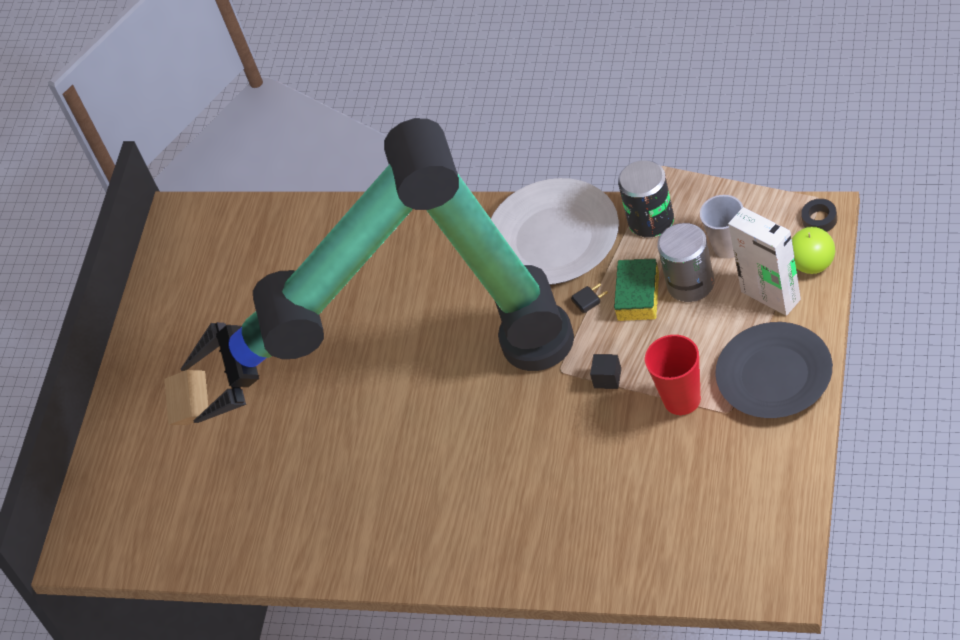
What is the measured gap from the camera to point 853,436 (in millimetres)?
4325

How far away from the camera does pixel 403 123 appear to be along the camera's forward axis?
3086 mm

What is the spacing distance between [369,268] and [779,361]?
698 millimetres

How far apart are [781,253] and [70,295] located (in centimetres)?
214.6

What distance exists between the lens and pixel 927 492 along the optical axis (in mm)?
4219

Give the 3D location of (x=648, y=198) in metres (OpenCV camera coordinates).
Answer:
(0.259, -0.187, 3.453)

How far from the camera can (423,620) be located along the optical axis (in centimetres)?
428.1

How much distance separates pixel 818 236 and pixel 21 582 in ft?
4.282

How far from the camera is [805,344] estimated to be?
334.0 centimetres

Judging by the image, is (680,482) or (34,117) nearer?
(680,482)

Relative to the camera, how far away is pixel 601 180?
4.835m

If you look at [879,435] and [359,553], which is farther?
[879,435]

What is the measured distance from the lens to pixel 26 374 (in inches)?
190.83

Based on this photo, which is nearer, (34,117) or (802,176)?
(802,176)

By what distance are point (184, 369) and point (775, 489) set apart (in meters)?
0.894

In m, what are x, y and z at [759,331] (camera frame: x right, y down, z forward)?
(0.419, 0.017, 3.368)

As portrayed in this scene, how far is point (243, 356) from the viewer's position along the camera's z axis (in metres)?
3.223
